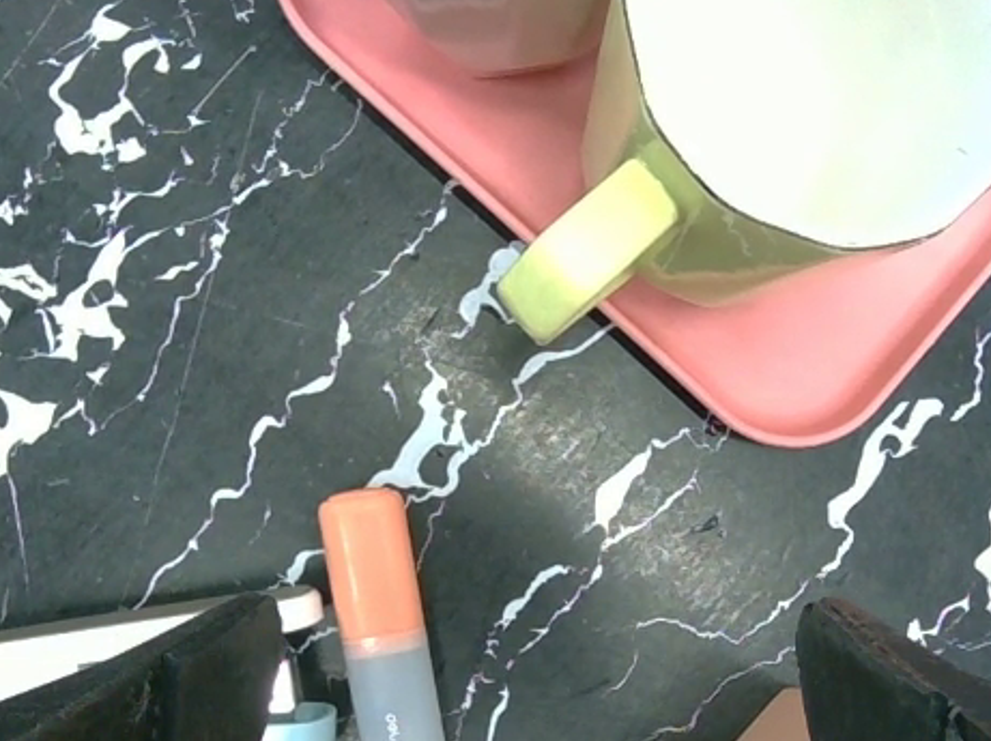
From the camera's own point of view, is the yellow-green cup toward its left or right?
right
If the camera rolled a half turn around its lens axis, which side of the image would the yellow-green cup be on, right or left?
left
